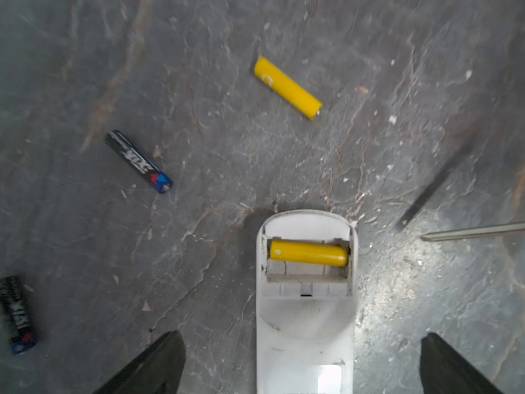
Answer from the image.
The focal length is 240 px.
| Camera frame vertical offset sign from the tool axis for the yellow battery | up |
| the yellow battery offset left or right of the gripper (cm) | 0.5 to the left |
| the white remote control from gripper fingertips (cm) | 4.6 |
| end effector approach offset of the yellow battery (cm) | 9.3 |
